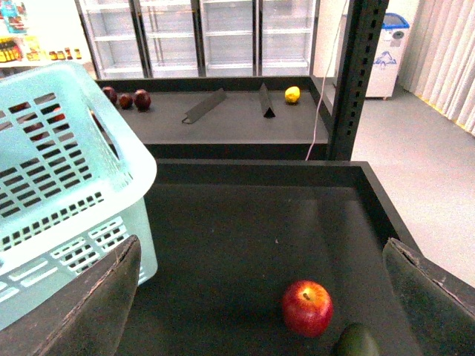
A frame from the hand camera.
Figure out whether the dark green fruit or the black post is nearer the camera.
(a) the black post
(b) the dark green fruit
b

What's the spatial distance between the dark green fruit located at [358, 343] and the lemon located at [293, 93]?
(a) 232 cm
(b) 109 cm
b

i need the depth for the lemon
(a) 131 cm
(b) 231 cm
(c) 75 cm
a

Width of the apple please.
(a) 8 cm
(b) 4 cm
a

